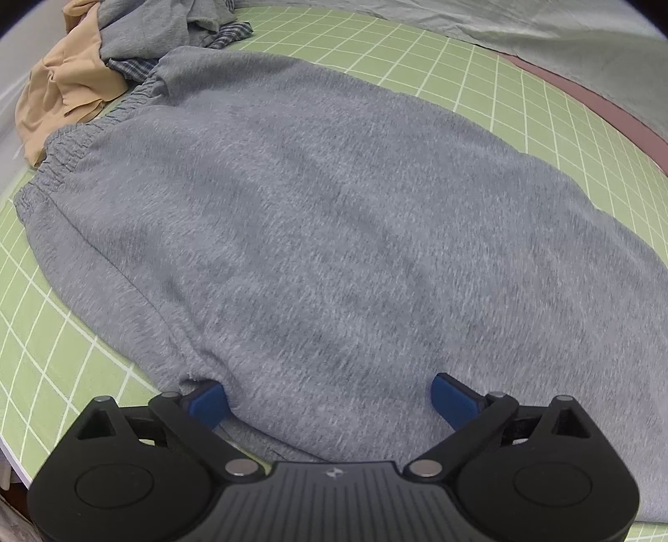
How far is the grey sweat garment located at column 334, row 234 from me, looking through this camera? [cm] 16.5cm
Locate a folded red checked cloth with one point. I don't see a folded red checked cloth.
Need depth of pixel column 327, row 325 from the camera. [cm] 14.2cm
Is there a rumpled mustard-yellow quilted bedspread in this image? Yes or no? no
